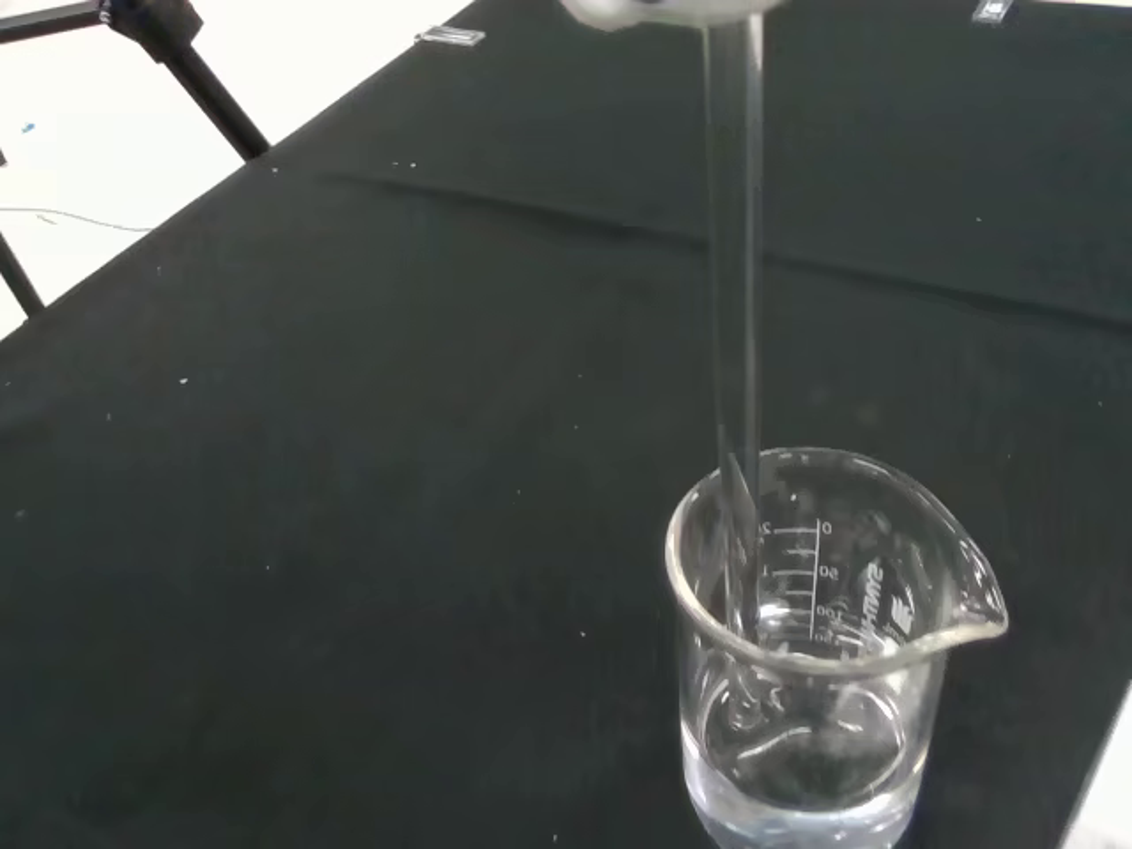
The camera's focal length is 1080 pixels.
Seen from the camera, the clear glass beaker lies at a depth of 10 inches.
